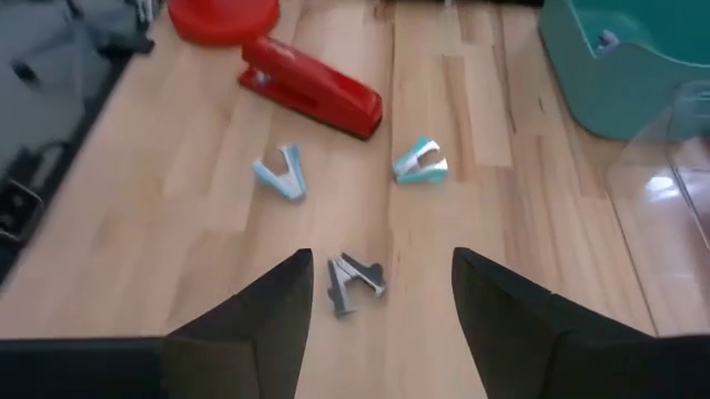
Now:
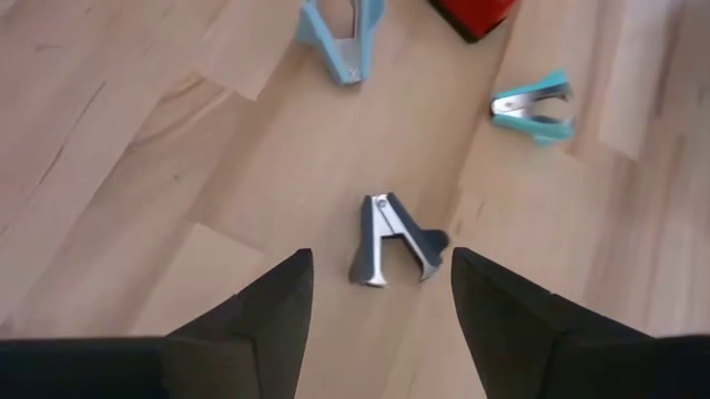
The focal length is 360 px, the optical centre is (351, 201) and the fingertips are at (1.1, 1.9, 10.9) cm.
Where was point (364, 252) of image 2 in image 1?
[335, 295]
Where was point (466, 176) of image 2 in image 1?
[392, 222]
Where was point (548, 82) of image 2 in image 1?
[420, 145]
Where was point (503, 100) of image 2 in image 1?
[399, 166]
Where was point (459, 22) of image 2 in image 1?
[353, 132]
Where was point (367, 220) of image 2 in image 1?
[333, 275]
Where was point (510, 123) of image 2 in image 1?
[410, 178]
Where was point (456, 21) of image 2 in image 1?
[350, 132]
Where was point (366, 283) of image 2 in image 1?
[342, 313]
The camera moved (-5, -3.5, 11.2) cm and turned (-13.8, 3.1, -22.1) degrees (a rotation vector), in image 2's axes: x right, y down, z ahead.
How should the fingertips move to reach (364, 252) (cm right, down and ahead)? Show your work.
In image 1: (335, 295)
Lens distortion: small
Without the rotation = (335, 295) rotated by (13.8, -3.1, 22.1) degrees = (299, 192)
Disparity in x = 299 − 364 = -65 px
Pixels from centre = 299 − 351 = -52 px
Depth = (focal length × move right − pixels from centre × move ahead) ÷ disparity = (360 × (-5) − (-52) × 11.2) ÷ (-65) = (-1800 − (-582.4)) ÷ (-65) = -1217.6 ÷ (-65) = 18.7 cm
Right of the camera = (x − centre x) × depth ÷ focal length = (364 − 351) × 18.7 ÷ 360 = 0.7 cm
Down from the camera = (y − centre y) × depth ÷ focal length = (252 − 201) × 18.7 ÷ 360 = 2.6 cm
Offset = (right, down, depth) − fingertips = (0.7, 2.6, 18.7) − (1.1, 1.9, 10.9) = (-0.4, 0.7, 7.8) cm
Would the fingertips close on that exact spot? no
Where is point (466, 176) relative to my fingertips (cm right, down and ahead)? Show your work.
In image 1: (392, 222)
Lens distortion: small
Without the rotation = (392, 222) rotated by (13.8, -3.1, 22.1) degrees = (379, 147)
Disparity in x = 379 − 466 = -87 px
Pixels from centre = 379 − 351 = 28 px
Depth = (focal length × move right − pixels from centre × move ahead) ÷ disparity = (360 × (-5) − 28 × 11.2) ÷ (-87) = (-1800 − 313.6) ÷ (-87) = -2113.6 ÷ (-87) = 24.3 cm
Right of the camera = (x − centre x) × depth ÷ focal length = (466 − 351) × 24.3 ÷ 360 = 7.8 cm
Down from the camera = (y − centre y) × depth ÷ focal length = (176 − 201) × 24.3 ÷ 360 = -1.7 cm
Offset = (right, down, depth) − fingertips = (7.8, -1.7, 24.3) − (1.1, 1.9, 10.9) = (6.7, -3.6, 13.4) cm
Would the fingertips close on that exact spot? no
